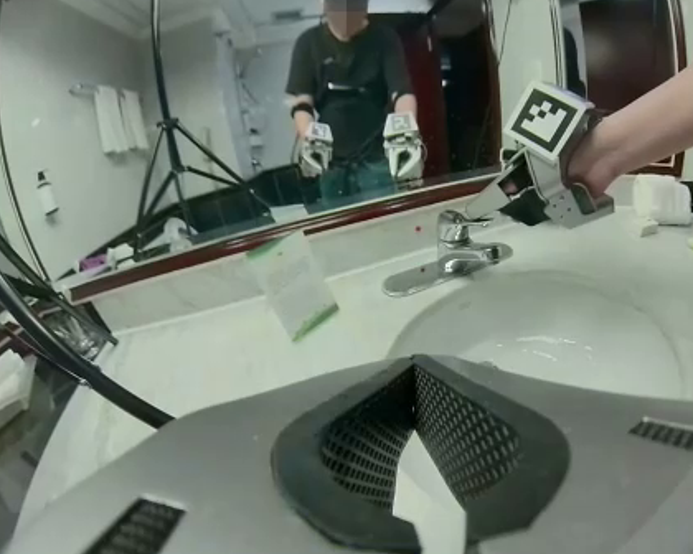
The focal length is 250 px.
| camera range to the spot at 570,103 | 13 cm. |
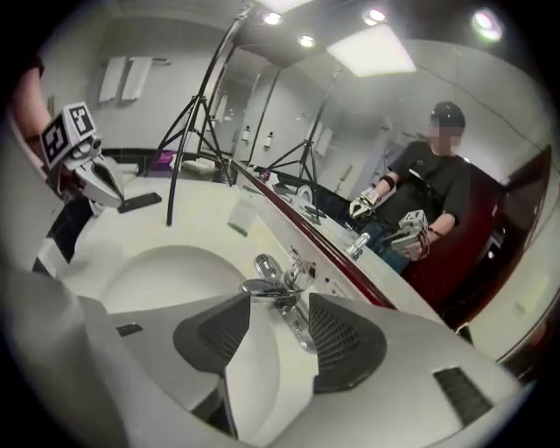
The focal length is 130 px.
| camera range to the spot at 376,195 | 64 cm. |
